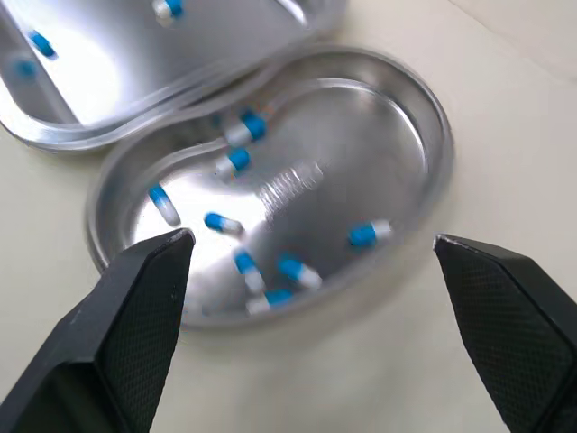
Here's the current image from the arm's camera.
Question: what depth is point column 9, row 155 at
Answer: 0.193 meters.

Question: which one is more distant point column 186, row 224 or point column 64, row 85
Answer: Point column 64, row 85.

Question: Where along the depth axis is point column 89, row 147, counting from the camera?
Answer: 0.166 meters.

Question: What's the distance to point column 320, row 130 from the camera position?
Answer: 0.195 meters.

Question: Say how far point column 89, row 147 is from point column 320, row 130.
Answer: 0.117 meters.

